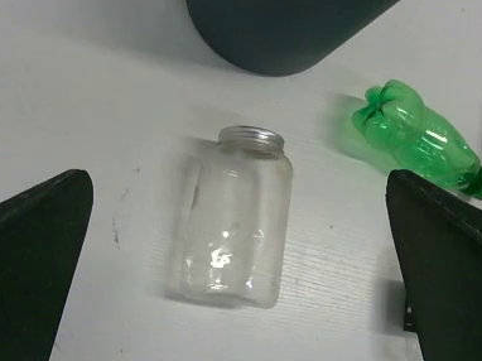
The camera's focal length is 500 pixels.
Query: Tell me whether the green bottle at (398, 125) sits left of the fingers.
Result: No
Query: The green bottle at (398, 125): still ahead of the fingertips after they advance 14 cm in the direction they face?
Result: Yes
